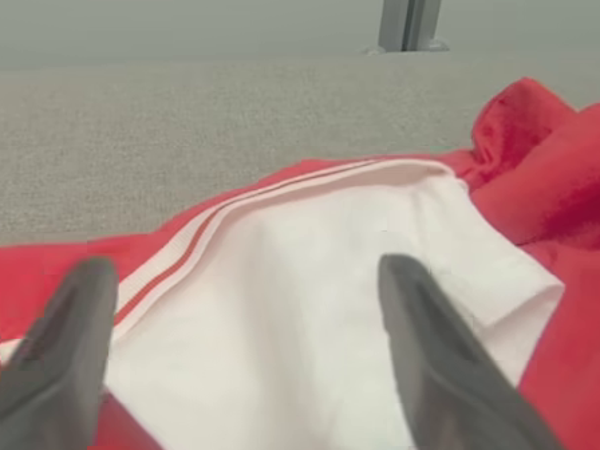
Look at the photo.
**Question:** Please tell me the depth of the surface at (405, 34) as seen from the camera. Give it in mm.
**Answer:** 777 millimeters.

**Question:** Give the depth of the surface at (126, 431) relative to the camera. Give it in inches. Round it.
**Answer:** 7 inches.

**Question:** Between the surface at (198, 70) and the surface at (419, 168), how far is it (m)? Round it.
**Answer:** 0.23 meters.

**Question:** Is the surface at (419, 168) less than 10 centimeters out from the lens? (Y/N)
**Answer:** N.

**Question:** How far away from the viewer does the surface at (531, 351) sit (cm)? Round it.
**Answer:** 18 centimeters.

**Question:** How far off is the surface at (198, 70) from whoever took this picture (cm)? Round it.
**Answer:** 41 centimeters.

